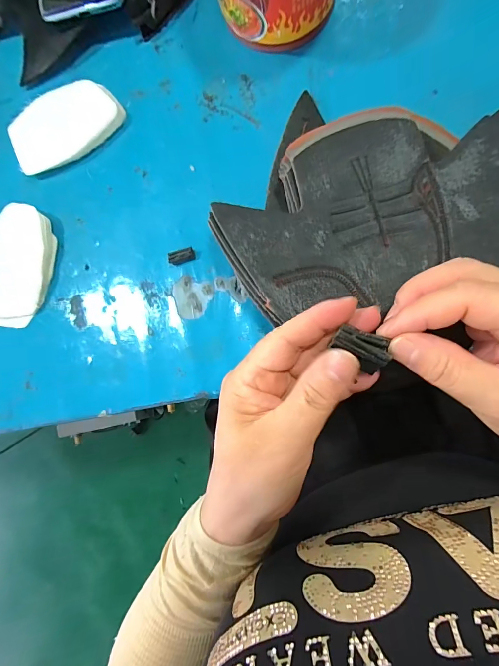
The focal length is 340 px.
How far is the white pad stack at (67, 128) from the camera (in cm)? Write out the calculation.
Edge pixels: (13, 149), (120, 103)
Physical size ≈ 10.1 cm
Size in pixels = √((120 - 13)² + (149 - 103)²) = 116 px
Distance from the camera = focal length × physical size / size in pixels = 340 × 10.1 / 116 = 29.6 cm
